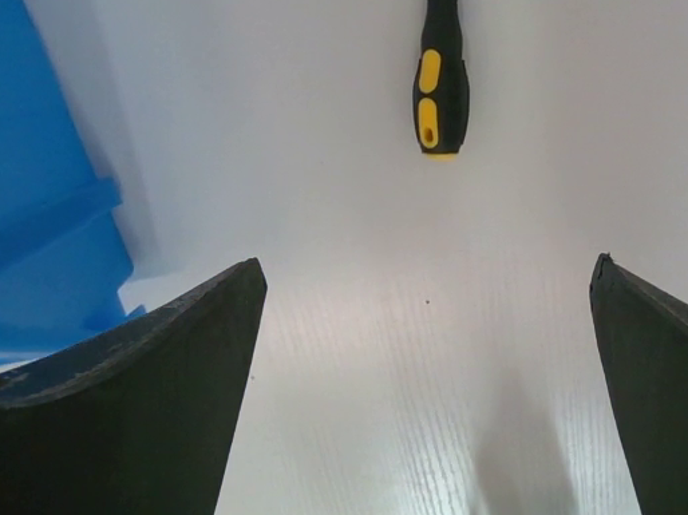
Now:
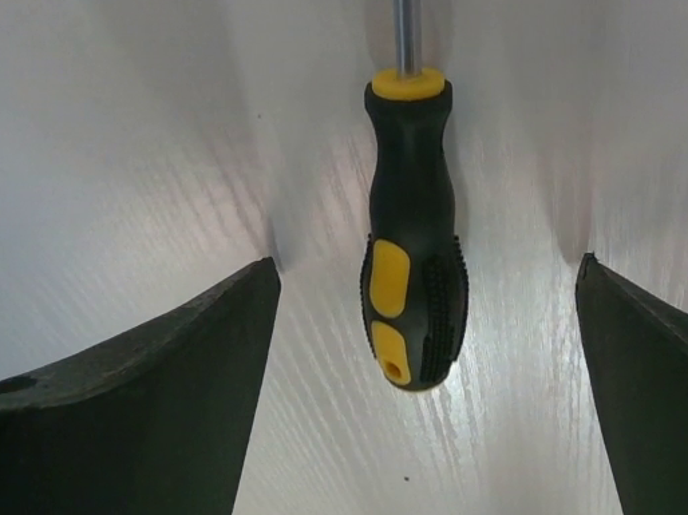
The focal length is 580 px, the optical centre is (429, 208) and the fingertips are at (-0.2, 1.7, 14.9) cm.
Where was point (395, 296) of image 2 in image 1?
[432, 79]
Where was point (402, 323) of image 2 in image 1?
[435, 95]
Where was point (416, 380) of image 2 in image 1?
[440, 141]
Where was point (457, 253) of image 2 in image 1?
[463, 67]
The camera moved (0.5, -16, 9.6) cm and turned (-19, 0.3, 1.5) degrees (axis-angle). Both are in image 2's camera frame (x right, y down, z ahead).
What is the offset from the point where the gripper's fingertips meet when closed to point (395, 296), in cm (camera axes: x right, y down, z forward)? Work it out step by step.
In image 1: (432, 79)
Lens distortion: small
With the camera's turn undone = (432, 79) rotated by (19, -0.3, -1.5) degrees = (422, -148)
Disparity in y = -148 - 296 = -444 px
Pixels from centre = -148 - 208 = -356 px
Depth = (focal length * move down - pixels from centre * move ahead) / disparity = (580 * (-16) - (-356) * 9.6) / (-444) = (-9280 - (-3417.6)) / (-444) = -5862.4 / (-444) = 13.2 cm
Right of the camera = (x - centre x) * depth / focal length = (395 - 429) * 13.2 / 580 = -0.8 cm
Down from the camera = (y - centre y) * depth / focal length = (296 - 208) * 13.2 / 580 = 2.0 cm
From the fingertips = (right, down, depth) - fingertips = (-0.8, 2.0, 13.2) - (-0.2, 1.7, 14.9) = (-0.6, 0.3, -1.7) cm
Would closing now pinch that exact spot? maybe
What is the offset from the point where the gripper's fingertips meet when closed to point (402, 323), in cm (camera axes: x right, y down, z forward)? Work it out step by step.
In image 1: (435, 95)
Lens distortion: small
With the camera's turn undone = (435, 95) rotated by (19, -0.3, -1.5) degrees = (426, -127)
Disparity in y = -127 - 323 = -450 px
Pixels from centre = -127 - 208 = -335 px
Depth = (focal length * move down - pixels from centre * move ahead) / disparity = (580 * (-16) - (-335) * 9.6) / (-450) = (-9280 - (-3216)) / (-450) = -6064 / (-450) = 13.5 cm
Right of the camera = (x - centre x) * depth / focal length = (402 - 429) * 13.5 / 580 = -0.6 cm
Down from the camera = (y - centre y) * depth / focal length = (323 - 208) * 13.5 / 580 = 2.7 cm
From the fingertips = (right, down, depth) - fingertips = (-0.6, 2.7, 13.5) - (-0.2, 1.7, 14.9) = (-0.4, 1.0, -1.4) cm
Would closing now pinch that exact spot? yes
